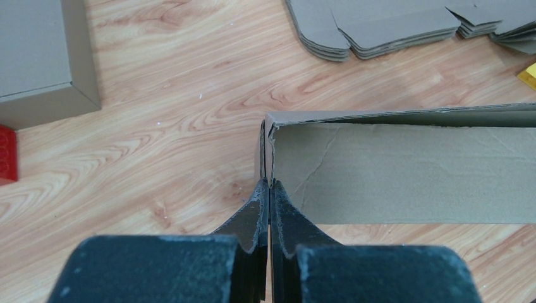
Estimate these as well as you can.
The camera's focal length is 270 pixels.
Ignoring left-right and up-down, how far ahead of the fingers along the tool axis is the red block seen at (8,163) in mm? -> Approximately 103 mm.
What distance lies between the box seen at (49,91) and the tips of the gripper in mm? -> Approximately 283 mm.
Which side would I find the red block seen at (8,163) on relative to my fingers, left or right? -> Left.
